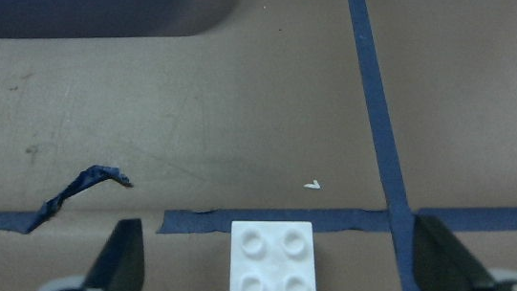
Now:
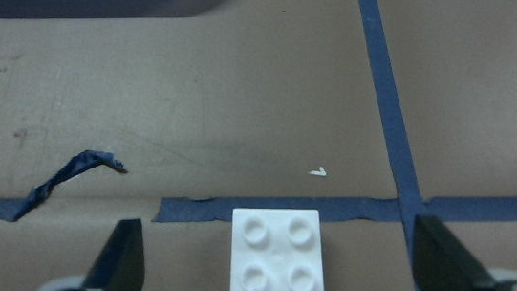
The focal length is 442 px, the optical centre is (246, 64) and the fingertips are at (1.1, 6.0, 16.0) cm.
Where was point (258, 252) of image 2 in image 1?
[255, 262]
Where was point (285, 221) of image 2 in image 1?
[280, 233]
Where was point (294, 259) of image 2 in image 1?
[289, 269]
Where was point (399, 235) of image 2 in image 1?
[389, 244]
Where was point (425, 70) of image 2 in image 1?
[414, 86]
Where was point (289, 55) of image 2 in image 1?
[285, 72]
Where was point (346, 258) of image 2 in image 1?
[338, 268]
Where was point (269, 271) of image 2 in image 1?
[265, 280]
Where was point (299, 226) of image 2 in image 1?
[293, 237]
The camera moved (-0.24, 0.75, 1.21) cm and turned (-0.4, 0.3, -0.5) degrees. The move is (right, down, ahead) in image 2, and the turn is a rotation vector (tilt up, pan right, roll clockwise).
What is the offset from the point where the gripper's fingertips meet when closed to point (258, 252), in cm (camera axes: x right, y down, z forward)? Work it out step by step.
Match in image 1: (255, 262)
Lens distortion: small
Without the rotation = (255, 262) rotated by (0.4, -0.3, 0.5) degrees = (251, 258)
Shift in x = 251 − 258 = -7 px, too small to triangulate
Depth ≈ 15.4 cm
Right of the camera = (x − centre x) × depth ÷ focal length = (258 − 246) × 15.4 ÷ 442 = 0.4 cm
Down from the camera = (y − centre y) × depth ÷ focal length = (252 − 64) × 15.4 ÷ 442 = 6.6 cm
From the fingertips = (right, down, depth) − fingertips = (0.4, 6.6, 15.4) − (1.1, 6.0, 16.0) = (-0.7, 0.6, -0.6) cm
Between the fingers? yes
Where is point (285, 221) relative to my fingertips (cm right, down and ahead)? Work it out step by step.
Match in image 1: (280, 233)
Lens distortion: small
Without the rotation = (280, 233) rotated by (0.4, -0.3, 0.5) degrees = (276, 230)
Shift in x = 276 − 285 = -9 px, too small to triangulate
Depth ≈ 15.9 cm
Right of the camera = (x − centre x) × depth ÷ focal length = (285 − 246) × 15.9 ÷ 442 = 1.4 cm
Down from the camera = (y − centre y) × depth ÷ focal length = (221 − 64) × 15.9 ÷ 442 = 5.6 cm
From the fingertips = (right, down, depth) − fingertips = (1.4, 5.6, 15.9) − (1.1, 6.0, 16.0) = (0.3, -0.4, -0.1) cm
Between the fingers? yes
